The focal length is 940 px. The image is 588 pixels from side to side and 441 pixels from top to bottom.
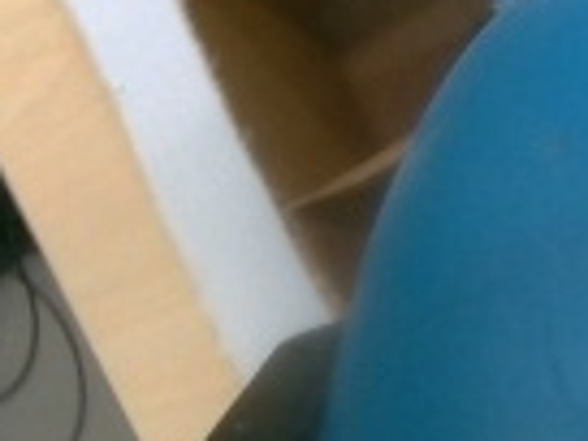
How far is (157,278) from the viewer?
546mm

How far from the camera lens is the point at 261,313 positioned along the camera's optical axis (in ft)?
1.716

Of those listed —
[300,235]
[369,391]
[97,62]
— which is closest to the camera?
[369,391]

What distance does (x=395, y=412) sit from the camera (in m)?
0.073

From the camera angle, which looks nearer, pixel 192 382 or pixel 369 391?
pixel 369 391

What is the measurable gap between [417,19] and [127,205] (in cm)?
19.0

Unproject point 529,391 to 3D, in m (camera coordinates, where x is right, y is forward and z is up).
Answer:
(0.017, 0.066, -0.012)

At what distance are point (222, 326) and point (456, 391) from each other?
46.8 cm

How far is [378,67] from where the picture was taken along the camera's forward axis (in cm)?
47.5

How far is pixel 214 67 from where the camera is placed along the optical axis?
339 millimetres

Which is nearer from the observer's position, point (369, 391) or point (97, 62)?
point (369, 391)

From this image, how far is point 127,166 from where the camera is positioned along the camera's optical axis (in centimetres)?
54.6

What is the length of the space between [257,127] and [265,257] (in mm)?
178

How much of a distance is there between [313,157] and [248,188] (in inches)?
5.34

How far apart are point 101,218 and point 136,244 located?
24mm

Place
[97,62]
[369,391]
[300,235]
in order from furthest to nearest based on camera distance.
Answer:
1. [97,62]
2. [300,235]
3. [369,391]

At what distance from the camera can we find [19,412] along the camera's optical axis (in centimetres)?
128.8

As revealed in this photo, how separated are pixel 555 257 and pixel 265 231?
0.451 meters

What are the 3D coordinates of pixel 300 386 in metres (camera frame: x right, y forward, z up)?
(0.001, 0.093, -0.016)

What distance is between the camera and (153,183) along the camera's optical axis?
539 millimetres

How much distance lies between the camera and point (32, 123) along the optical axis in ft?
1.851

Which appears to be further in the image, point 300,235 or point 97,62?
point 97,62

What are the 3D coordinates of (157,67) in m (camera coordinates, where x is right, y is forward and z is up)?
(-0.066, 0.531, 0.078)
